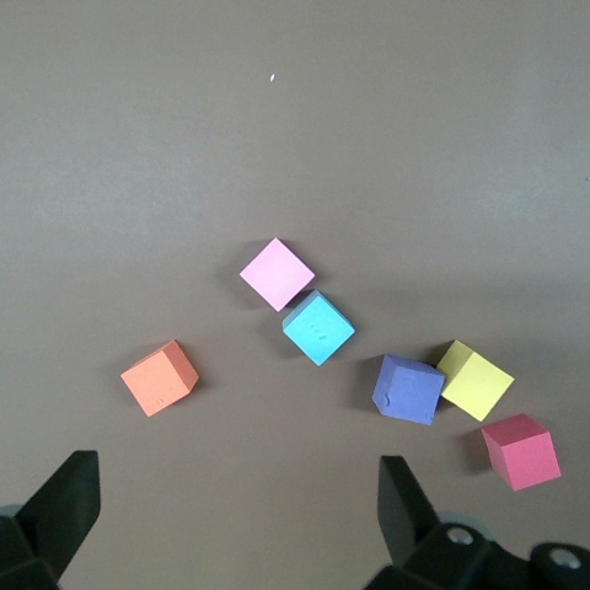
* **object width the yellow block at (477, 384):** 78 mm
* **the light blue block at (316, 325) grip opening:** 67 mm
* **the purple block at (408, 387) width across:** 73 mm
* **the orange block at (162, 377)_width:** 76 mm
